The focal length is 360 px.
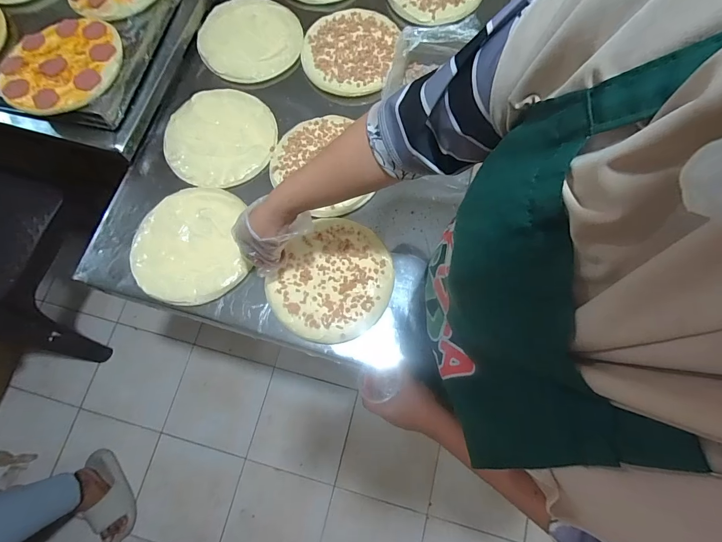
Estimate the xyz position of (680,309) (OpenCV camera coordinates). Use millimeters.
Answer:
(142, 17, 163)

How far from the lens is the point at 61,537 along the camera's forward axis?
1.092 m

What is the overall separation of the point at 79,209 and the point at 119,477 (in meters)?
0.840

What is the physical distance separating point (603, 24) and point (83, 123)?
73.4 cm

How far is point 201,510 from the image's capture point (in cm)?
111.1

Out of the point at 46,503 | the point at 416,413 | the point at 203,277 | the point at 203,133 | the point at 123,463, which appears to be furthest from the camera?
the point at 123,463

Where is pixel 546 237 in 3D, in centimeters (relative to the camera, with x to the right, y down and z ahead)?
(11.2, -2.0, 22.1)

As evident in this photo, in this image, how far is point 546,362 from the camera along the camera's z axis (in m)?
0.220

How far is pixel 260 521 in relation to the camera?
1.100m

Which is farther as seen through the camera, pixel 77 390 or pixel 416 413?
pixel 77 390

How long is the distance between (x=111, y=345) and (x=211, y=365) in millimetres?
356

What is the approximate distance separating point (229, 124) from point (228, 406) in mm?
941

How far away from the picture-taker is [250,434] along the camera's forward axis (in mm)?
1169

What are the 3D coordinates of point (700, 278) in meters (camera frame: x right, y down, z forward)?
(0.146, 0.003, 0.158)

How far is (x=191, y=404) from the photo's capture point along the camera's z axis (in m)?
1.195

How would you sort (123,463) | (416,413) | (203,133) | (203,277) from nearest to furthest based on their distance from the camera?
1. (416,413)
2. (203,277)
3. (203,133)
4. (123,463)

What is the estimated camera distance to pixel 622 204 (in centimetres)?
17.6

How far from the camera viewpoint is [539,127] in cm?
22.5

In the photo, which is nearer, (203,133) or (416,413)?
(416,413)

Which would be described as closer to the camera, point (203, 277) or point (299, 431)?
point (203, 277)

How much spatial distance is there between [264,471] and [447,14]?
1.320 meters

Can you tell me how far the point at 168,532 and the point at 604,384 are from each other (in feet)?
4.538

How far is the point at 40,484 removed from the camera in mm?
933
